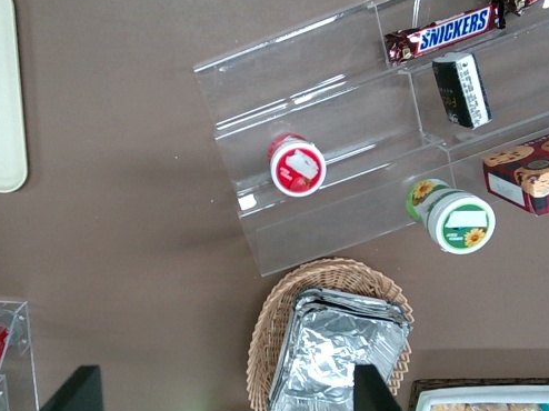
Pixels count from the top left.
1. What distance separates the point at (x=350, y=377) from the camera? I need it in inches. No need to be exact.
approx. 24 in
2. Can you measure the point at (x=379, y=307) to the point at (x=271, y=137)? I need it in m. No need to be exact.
approx. 0.26 m
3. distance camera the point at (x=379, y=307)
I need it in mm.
approx. 578 mm
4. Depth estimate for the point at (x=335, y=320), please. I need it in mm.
approx. 563 mm
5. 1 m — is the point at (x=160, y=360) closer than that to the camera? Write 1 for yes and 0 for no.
1
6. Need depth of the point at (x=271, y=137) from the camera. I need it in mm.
approx. 561 mm
